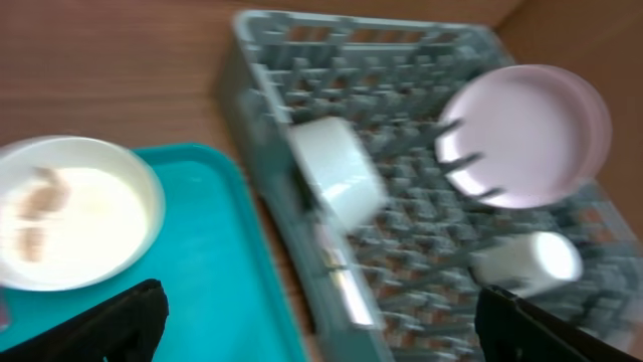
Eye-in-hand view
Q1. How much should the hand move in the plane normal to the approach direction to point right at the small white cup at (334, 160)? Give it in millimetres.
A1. Move the gripper 10 millimeters to the right and 30 millimeters down.

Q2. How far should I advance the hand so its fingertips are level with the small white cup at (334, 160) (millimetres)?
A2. 178 millimeters in the pointing direction.

